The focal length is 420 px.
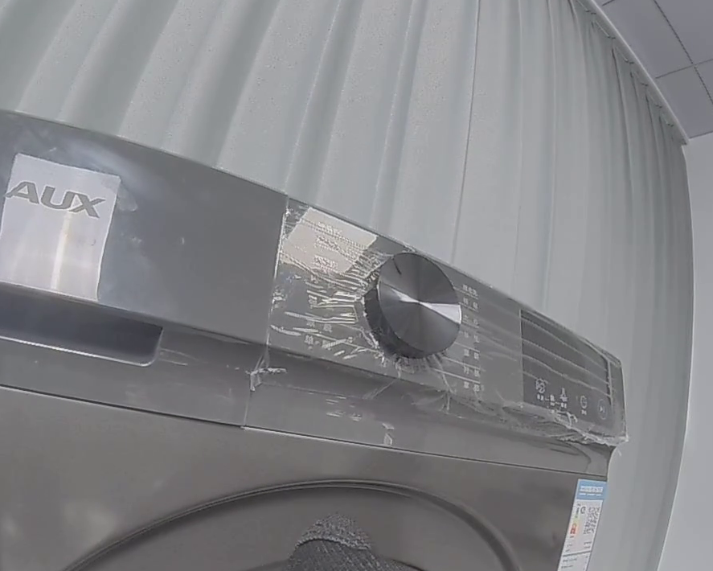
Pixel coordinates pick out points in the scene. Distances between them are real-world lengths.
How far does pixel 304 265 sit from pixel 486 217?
100.6 cm

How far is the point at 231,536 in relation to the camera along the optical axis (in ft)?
0.590

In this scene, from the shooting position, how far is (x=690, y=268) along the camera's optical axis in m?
2.155

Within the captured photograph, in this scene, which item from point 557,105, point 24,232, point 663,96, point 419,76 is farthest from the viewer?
point 663,96

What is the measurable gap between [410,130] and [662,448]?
1.880m

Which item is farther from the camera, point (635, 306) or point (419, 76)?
point (635, 306)

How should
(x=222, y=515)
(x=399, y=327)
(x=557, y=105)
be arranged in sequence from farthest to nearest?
1. (x=557, y=105)
2. (x=399, y=327)
3. (x=222, y=515)

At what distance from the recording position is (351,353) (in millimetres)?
213

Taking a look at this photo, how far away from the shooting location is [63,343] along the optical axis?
0.507 feet

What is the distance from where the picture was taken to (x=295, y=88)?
0.901 m

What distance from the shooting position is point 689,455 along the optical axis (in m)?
1.796

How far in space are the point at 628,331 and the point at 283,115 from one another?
1.501 metres

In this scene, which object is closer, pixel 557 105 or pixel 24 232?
pixel 24 232

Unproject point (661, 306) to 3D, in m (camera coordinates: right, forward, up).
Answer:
(1.454, 1.772, -0.019)

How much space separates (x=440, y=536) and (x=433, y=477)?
0.051 meters

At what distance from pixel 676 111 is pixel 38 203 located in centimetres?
339.9

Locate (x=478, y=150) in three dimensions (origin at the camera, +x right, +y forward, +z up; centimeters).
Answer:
(33.5, 117.3, 38.6)

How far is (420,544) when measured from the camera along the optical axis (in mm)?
235

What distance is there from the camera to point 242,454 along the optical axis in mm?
183

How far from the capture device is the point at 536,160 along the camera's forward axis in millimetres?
1325

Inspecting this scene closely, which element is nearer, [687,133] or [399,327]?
[399,327]

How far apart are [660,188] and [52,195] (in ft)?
8.526

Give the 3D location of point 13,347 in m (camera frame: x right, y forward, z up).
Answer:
(-0.143, 0.143, -0.017)
